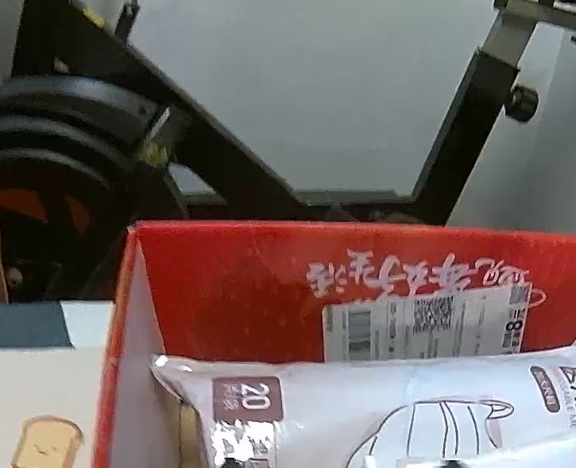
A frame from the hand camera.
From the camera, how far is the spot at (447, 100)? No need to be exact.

Roughly 106 cm

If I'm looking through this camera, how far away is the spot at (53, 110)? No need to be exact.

Roughly 72 cm

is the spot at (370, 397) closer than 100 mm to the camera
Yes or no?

No

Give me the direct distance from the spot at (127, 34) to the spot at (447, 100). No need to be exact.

Roughly 61 cm

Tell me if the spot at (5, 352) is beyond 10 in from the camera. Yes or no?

Yes

